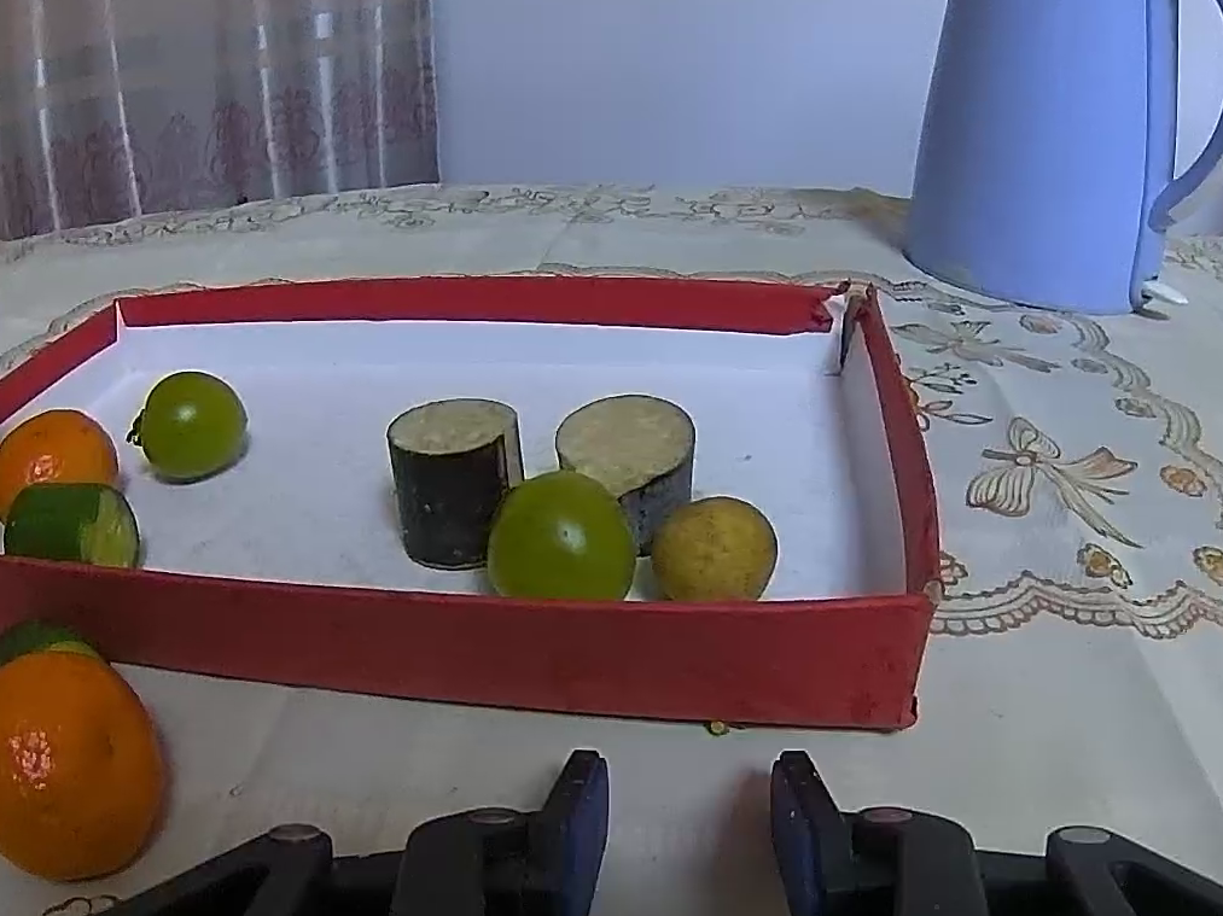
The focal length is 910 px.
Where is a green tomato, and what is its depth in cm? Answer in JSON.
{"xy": [560, 535], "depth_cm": 19.4}
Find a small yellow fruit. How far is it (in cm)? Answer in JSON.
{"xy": [714, 552], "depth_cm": 20.1}
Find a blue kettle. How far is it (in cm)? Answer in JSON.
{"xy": [1049, 192], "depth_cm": 41.9}
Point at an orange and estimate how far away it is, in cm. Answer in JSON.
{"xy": [64, 775], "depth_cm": 12.7}
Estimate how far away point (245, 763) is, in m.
0.171
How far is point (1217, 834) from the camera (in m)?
0.159
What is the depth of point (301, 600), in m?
0.168
